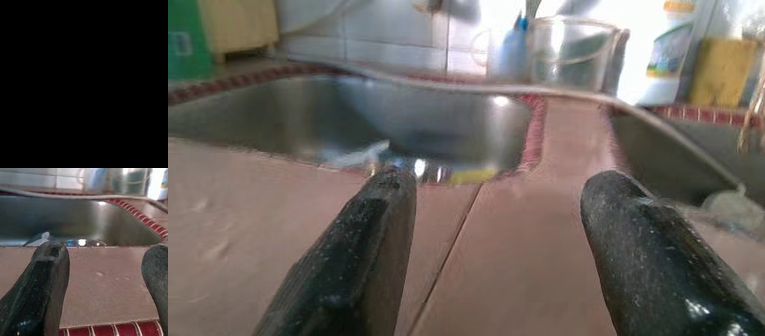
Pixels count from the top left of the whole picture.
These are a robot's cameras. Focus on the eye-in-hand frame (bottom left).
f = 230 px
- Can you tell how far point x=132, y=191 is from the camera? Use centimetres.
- approximately 61.2 centimetres
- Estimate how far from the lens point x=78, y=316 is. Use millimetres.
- approximately 195 millimetres
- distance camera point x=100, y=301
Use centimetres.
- approximately 21.6 centimetres
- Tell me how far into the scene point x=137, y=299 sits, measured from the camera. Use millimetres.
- approximately 224 millimetres
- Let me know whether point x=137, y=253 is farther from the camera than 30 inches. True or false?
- false
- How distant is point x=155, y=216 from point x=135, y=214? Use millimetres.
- approximately 47 millimetres
